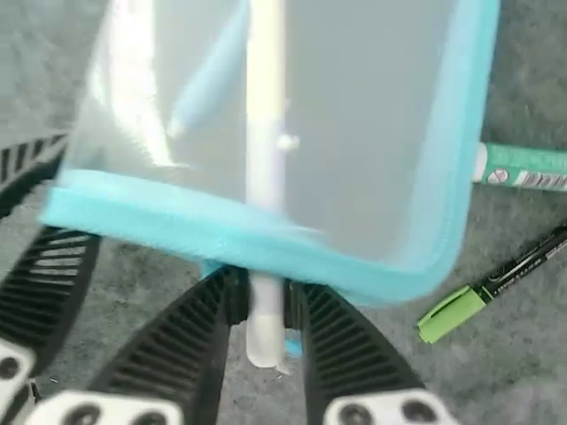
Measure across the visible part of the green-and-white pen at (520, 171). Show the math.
True span ≈ 2.0 cm
Edge pixels: (519, 187), (523, 148)
Span in the image = √((523 - 519)² + (187 - 148)²) = 39 px
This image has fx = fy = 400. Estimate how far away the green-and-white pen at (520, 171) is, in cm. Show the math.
Depth = focal length × true span / span in the image = 400 × 2.0 / 39 = 20.5 cm
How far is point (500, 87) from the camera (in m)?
0.206
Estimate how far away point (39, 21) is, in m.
0.199
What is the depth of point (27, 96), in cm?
20.9
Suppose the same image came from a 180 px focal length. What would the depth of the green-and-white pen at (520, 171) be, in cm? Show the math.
Depth = focal length × true span / span in the image = 180 × 2.0 / 39 = 9.2 cm
